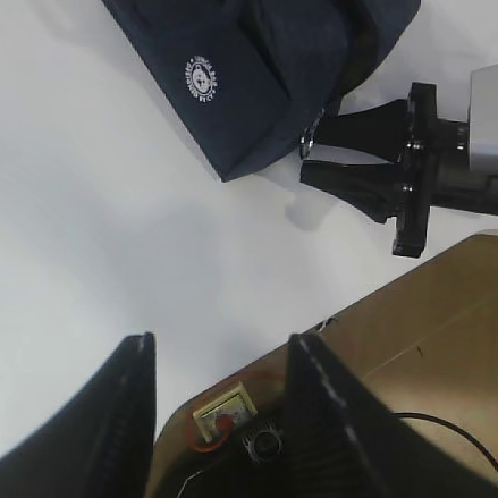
- To aim at the round white bear logo, where should the TCP go, across and up or down? Reply in plain English.
- Slide 16mm left and 25mm up.
- How far must I push the gripper forward so the fingertips line up with the round white bear logo? Reply in plain English.
- The round white bear logo is 341mm ahead.
